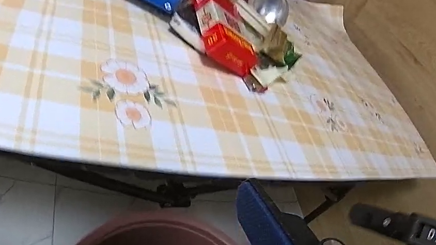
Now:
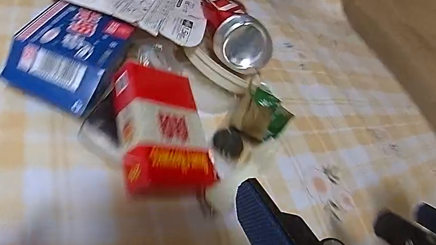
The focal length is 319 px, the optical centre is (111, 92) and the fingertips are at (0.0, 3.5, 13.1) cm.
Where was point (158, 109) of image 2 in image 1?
[224, 11]
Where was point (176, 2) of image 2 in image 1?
out of view
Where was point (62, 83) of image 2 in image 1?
out of view
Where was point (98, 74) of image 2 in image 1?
out of view
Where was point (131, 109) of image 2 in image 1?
[209, 5]
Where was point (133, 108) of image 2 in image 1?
[210, 5]
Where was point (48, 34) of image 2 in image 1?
out of view
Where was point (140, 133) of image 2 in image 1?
[217, 17]
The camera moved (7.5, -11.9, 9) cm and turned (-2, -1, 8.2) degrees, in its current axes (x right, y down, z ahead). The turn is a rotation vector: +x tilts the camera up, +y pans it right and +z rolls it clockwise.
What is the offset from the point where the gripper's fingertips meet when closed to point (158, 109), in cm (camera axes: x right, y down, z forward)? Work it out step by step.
In image 1: (224, 11)
Lens distortion: too large to triangulate
Estimated depth ~ 20.6 cm
Right of the camera = (x - centre x) * depth / focal length = (158 - 111) * 20.6 / 319 = 3.0 cm
Down from the camera = (y - centre y) * depth / focal length = (109 - 92) * 20.6 / 319 = 1.1 cm
Offset = (right, down, depth) - fingertips = (3.0, 1.1, 20.6) - (0.0, 3.5, 13.1) = (3.0, -2.4, 7.5) cm
Is that point where the fingertips would close? no
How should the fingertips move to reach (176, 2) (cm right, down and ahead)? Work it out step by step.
In image 1: out of view, so can't triangulate
Estimated depth ~ 33.6 cm
Right of the camera ~ 7.2 cm
Down from the camera ~ -10.0 cm
Offset = (right, down, depth) - fingertips = (7.2, -10.0, 33.6) - (0.0, 3.5, 13.1) = (7.2, -13.5, 20.5) cm
Is that point where the fingertips would close? no
